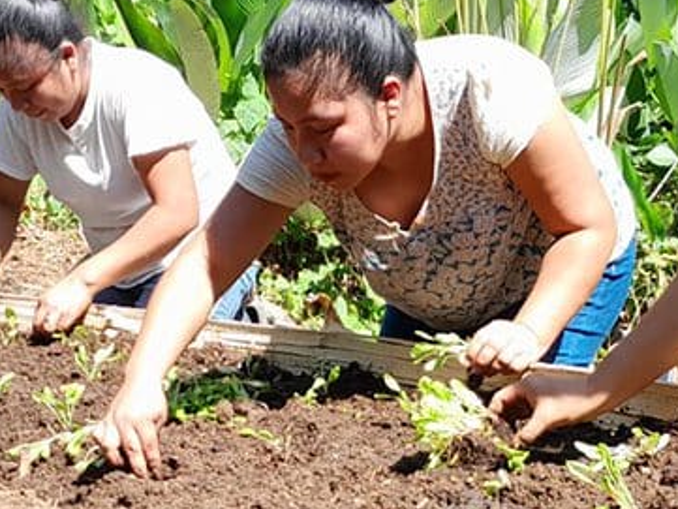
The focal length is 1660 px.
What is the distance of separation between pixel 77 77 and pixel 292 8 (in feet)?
3.61

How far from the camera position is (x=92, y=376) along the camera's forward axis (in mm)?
3148

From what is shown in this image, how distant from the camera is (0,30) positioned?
3236mm

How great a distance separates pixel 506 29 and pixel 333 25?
6.78 ft

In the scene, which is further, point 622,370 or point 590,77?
point 590,77

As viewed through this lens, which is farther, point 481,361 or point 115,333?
point 115,333

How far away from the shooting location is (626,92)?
472cm

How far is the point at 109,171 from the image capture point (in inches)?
138

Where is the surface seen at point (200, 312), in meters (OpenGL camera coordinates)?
(-0.21, -0.09, -2.60)

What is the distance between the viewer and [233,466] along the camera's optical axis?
2.59 m

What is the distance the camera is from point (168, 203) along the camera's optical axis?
3.35 meters

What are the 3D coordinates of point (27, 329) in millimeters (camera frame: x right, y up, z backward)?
(-630, -152, -3437)

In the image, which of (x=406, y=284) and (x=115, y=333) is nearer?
(x=406, y=284)

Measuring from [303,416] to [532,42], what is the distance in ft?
5.62

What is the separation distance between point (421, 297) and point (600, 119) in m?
1.59

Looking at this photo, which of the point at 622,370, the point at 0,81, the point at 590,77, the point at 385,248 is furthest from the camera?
the point at 590,77

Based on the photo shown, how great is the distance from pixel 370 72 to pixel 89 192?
129 centimetres

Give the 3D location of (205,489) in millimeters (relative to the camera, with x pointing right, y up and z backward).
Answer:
(-196, -348, -2496)

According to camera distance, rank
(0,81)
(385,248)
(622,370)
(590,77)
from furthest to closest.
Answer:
(590,77)
(0,81)
(385,248)
(622,370)

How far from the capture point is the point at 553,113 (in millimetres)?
2548

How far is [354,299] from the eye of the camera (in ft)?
15.7

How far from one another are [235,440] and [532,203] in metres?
0.61

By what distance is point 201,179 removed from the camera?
139 inches
